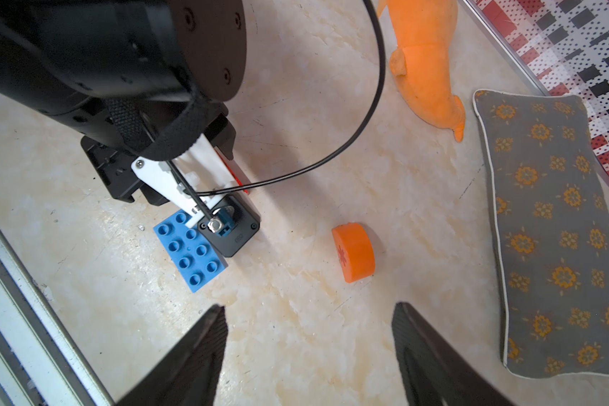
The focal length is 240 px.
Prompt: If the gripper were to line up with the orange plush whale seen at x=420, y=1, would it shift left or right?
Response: My answer: right.

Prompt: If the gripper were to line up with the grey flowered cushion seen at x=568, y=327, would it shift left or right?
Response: My answer: right.

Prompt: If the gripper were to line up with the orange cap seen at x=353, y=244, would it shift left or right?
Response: My answer: right.

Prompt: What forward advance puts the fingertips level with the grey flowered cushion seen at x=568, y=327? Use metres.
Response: I'd say 0.130 metres.

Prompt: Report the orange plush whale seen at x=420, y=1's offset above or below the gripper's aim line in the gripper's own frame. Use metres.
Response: You'd move 0.148 metres up.

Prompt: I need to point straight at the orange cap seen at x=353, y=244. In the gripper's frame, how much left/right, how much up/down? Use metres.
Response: It's 0.051 metres right and 0.090 metres down.

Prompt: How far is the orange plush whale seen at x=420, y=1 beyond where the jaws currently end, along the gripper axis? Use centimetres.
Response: I'd say 30.3 centimetres.

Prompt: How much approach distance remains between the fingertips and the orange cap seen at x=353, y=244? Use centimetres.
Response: 15.9 centimetres more.

